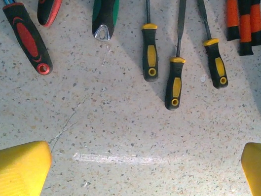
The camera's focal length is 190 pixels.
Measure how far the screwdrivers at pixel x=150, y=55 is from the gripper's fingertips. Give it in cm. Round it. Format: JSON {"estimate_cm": 12}
